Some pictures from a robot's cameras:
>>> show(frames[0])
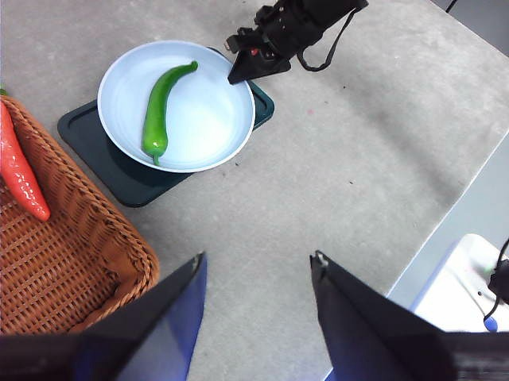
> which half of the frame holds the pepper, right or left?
Left
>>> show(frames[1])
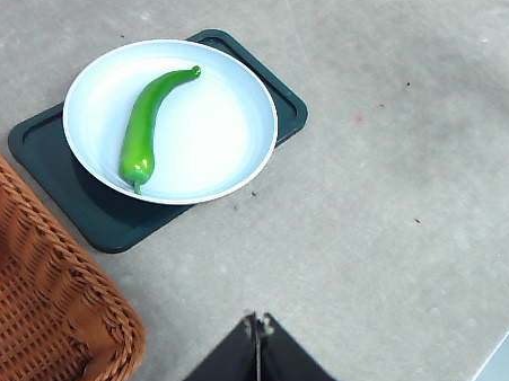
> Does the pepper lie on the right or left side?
Left
